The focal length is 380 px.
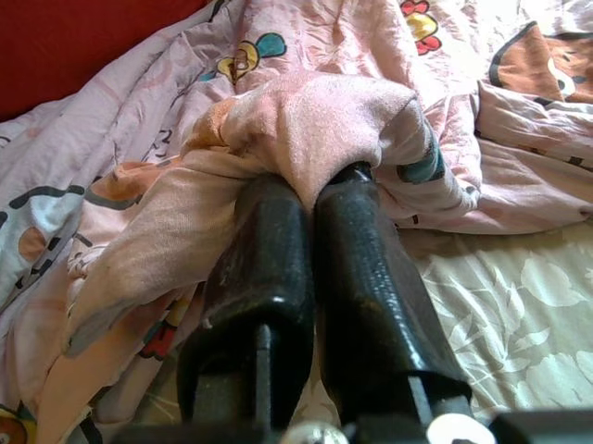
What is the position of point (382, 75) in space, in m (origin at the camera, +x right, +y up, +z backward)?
(0.122, 0.194, -0.501)

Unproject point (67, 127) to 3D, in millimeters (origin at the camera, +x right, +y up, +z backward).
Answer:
(-264, 107, -435)

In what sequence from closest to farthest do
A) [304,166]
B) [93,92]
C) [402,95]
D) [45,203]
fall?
1. [304,166]
2. [402,95]
3. [45,203]
4. [93,92]

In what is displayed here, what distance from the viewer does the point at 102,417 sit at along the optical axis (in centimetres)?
31.1

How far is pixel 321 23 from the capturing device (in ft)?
1.911

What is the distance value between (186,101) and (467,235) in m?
0.388

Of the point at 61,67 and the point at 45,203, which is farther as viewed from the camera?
the point at 61,67

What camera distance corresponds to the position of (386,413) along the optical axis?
6.7 centimetres

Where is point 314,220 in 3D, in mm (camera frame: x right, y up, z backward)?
(4, 0, -71)

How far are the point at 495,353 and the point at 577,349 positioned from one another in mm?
68

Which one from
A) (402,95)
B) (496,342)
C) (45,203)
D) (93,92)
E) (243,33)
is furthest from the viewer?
(243,33)

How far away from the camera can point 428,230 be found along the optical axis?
1.254 ft

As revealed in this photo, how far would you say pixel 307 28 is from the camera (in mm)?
573

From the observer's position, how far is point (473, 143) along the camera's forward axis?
34.2 cm

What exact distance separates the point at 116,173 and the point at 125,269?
0.943 feet

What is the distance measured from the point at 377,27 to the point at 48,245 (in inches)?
20.29

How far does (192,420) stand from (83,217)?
1.058ft

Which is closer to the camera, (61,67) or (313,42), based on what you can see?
(61,67)

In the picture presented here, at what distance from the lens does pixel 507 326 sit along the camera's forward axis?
12.95 inches

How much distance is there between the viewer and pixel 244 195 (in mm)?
86

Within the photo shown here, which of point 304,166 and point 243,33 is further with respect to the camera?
point 243,33

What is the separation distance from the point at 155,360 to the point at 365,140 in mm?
320

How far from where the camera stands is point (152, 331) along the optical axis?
32.4 centimetres
